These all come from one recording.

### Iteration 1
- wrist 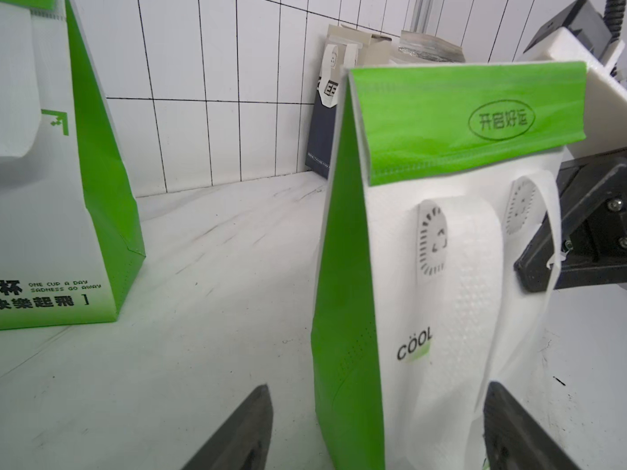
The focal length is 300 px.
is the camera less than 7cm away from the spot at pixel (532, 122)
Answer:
No.
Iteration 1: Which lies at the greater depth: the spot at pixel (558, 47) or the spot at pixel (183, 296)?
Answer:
The spot at pixel (183, 296).
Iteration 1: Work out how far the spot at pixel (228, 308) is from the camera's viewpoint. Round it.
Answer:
~35cm.

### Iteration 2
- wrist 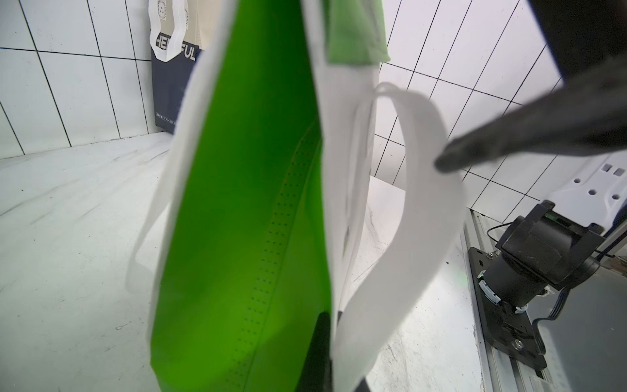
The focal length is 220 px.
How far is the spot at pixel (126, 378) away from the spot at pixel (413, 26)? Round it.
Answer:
~69cm.
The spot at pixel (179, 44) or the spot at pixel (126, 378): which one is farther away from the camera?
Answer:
The spot at pixel (179, 44).
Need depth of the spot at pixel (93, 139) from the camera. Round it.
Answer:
~45cm.
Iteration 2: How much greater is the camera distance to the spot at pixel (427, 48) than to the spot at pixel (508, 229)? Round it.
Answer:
~18cm.
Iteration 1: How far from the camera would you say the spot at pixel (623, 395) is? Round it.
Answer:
~29cm.
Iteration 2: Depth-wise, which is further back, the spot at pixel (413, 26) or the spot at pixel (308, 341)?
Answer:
The spot at pixel (413, 26).
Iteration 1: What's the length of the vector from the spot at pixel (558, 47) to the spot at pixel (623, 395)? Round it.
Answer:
~39cm.
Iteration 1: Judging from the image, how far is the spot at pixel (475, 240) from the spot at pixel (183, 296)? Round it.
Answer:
~34cm.
